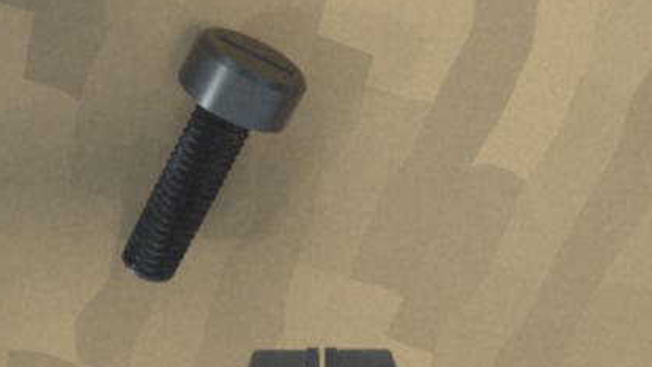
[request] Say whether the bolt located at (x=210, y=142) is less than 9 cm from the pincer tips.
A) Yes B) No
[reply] A)
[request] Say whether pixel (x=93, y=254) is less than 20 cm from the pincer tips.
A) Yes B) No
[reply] A)
